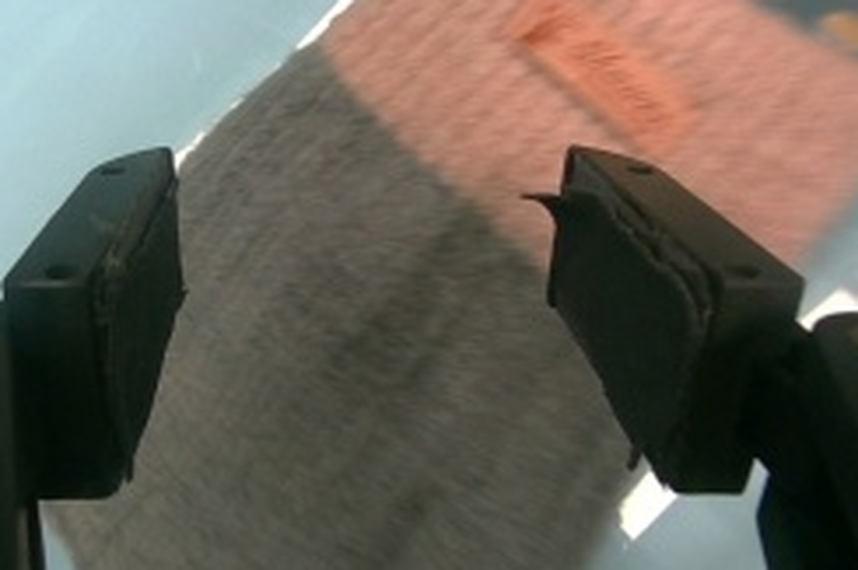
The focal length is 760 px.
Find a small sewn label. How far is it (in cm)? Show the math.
Location: (572, 47)
Opposite edges: (523, 9), (684, 133)
Apparent size = √((684 - 523)² + (133 - 9)²) = 203 px
Real size ≈ 4.2 cm
Depth = focal length × real size / apparent size = 760 × 4.2 / 203 = 15.7 cm
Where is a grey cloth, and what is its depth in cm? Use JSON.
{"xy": [383, 456], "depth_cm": 15.6}
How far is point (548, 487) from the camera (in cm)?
15.0
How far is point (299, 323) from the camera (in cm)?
16.1
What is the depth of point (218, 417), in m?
0.162
